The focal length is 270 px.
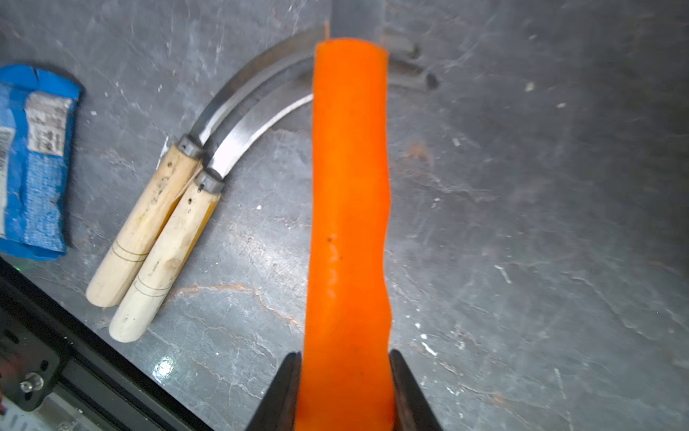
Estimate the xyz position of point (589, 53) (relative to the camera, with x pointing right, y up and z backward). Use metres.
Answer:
(0.149, 0.092, -0.163)

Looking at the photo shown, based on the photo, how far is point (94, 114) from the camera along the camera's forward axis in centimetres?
19.8

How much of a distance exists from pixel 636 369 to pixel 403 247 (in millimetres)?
180

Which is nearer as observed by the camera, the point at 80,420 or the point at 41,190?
the point at 41,190

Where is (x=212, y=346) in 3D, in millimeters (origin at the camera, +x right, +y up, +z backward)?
(-108, -99, -218)

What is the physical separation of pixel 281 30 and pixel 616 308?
28.7 centimetres

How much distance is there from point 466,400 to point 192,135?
0.271 metres

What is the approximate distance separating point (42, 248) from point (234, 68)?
0.202 meters

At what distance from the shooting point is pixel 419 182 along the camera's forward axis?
183 mm

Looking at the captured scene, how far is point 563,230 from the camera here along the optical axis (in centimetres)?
17.9

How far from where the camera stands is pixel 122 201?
0.678 feet

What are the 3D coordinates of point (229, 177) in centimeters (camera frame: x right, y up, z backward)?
(-8.5, 2.6, -19.6)

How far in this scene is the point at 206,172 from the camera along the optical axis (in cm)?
18.3

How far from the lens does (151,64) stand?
0.620 feet

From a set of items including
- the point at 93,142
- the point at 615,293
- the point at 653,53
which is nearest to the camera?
the point at 653,53

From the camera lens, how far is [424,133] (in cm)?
17.8

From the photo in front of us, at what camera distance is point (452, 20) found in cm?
16.7

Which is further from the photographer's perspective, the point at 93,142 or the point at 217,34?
the point at 93,142

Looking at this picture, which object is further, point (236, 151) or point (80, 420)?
point (80, 420)

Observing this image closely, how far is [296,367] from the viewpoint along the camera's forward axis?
8.7 centimetres

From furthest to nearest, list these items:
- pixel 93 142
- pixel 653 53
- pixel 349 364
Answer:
1. pixel 93 142
2. pixel 653 53
3. pixel 349 364

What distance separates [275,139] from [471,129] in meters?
0.133

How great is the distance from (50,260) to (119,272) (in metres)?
0.091
